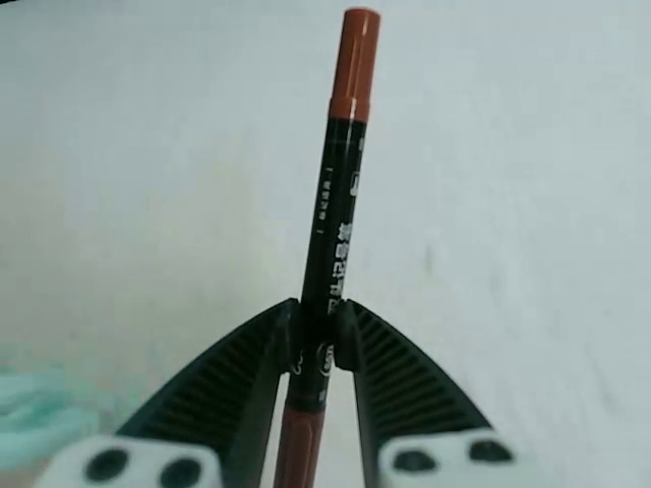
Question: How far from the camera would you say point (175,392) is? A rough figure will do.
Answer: I'd say 4 inches.

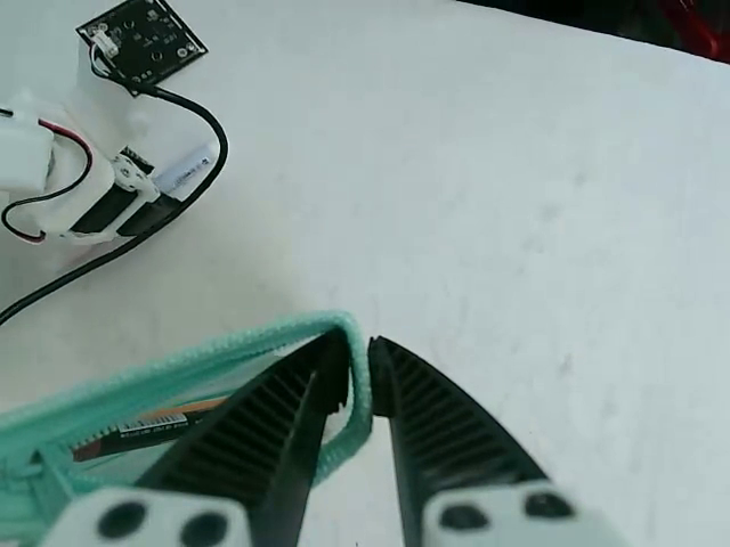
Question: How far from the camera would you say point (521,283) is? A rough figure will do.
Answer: I'd say 12 inches.

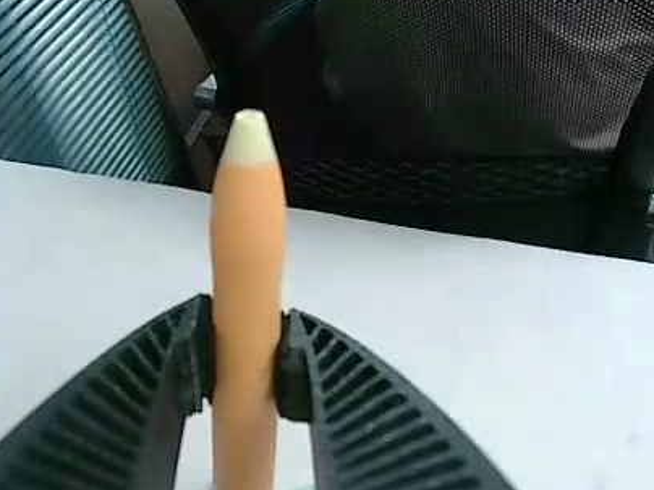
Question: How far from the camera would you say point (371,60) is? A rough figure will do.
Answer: I'd say 25 inches.

